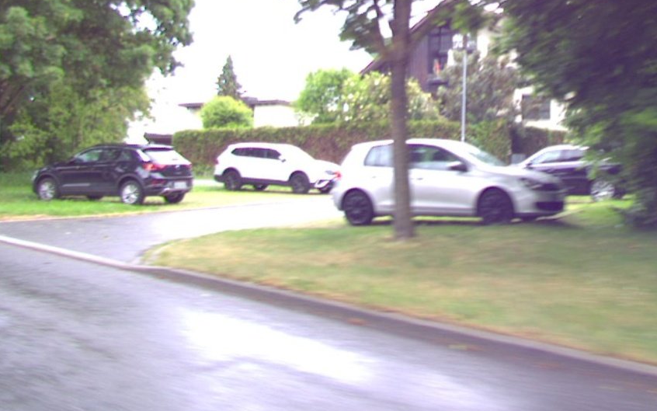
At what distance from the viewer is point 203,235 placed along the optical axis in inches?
497

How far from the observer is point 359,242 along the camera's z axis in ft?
35.1

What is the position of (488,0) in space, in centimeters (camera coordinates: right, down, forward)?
(238, -297, 1116)

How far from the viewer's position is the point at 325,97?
43.9m

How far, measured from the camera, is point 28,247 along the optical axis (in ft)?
39.0

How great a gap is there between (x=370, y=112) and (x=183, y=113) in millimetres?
35697

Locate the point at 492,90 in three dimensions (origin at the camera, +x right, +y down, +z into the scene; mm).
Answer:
(7673, -5205, 35372)

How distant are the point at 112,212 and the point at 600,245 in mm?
11567

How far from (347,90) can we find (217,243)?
31320 millimetres

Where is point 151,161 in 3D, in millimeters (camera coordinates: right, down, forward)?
(-4316, -1096, 20466)

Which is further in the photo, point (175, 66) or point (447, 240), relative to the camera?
point (175, 66)

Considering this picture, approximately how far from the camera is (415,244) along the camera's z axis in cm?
1013

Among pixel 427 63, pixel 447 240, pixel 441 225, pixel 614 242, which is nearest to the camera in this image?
pixel 614 242

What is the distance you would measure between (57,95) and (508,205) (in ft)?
64.9

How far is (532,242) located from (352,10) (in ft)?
12.9

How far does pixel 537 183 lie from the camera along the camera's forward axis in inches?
473

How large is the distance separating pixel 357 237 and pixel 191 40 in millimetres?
16436

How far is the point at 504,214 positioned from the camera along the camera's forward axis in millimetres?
12076

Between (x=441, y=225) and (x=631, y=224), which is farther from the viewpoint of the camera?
(x=441, y=225)

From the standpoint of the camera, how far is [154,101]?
96.4ft

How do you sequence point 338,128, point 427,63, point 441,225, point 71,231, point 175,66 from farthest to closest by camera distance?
point 427,63
point 338,128
point 175,66
point 71,231
point 441,225

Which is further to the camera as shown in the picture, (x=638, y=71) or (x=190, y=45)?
(x=190, y=45)

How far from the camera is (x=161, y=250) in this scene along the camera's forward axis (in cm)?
1082
